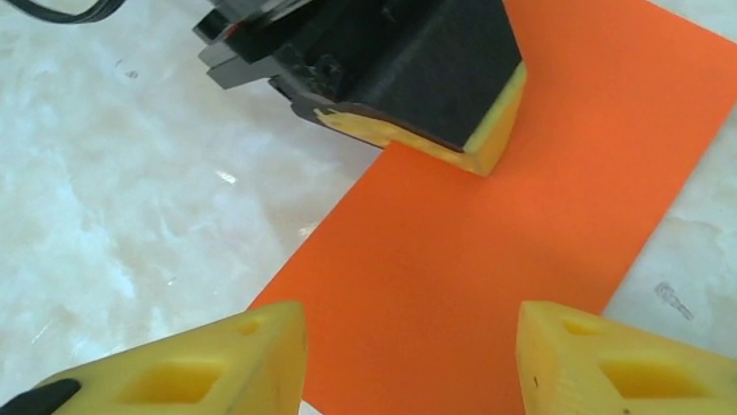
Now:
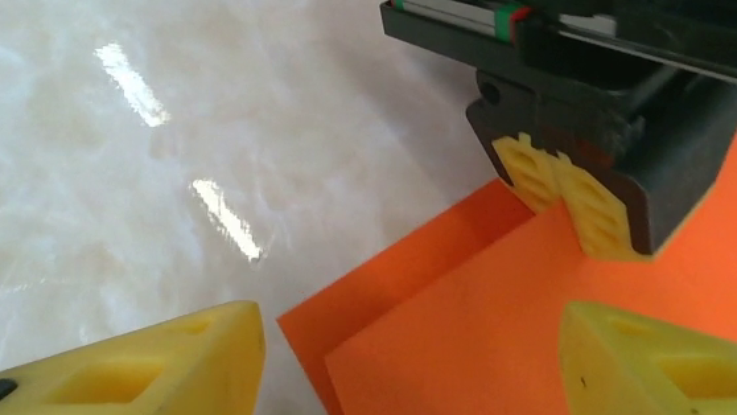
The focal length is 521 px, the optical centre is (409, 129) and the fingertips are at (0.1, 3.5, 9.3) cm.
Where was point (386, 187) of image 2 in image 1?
[264, 184]
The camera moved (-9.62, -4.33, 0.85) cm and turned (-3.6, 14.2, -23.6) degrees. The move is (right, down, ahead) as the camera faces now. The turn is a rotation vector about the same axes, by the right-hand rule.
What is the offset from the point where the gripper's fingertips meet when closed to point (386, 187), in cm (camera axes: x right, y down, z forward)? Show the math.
In image 1: (264, 184)
Lens distortion: small
Without the rotation = (264, 184) rotated by (3.6, -14.2, 23.6) degrees = (111, 58)
Parallax in x = 111 - 386 = -275 px
Pixels from centre = 111 - 409 = -298 px
Depth = (focal length · move right - pixels from centre · move ahead) / parallax = (521 · (-9.62) - (-298) · 0.85) / (-275) = (-5012.02 - (-253.3)) / (-275) = -4758.72 / (-275) = 17.3 cm
Right of the camera = (x - centre x) · depth / focal length = (386 - 409) · 17.3 / 521 = -0.8 cm
Down from the camera = (y - centre y) · depth / focal length = (187 - 129) · 17.3 / 521 = 1.9 cm
Offset = (right, down, depth) - fingertips = (-0.8, 1.9, 17.3) - (0.1, 3.5, 9.3) = (-0.9, -1.6, 8.0) cm
If I closed now, would that point be between the fingertips? no
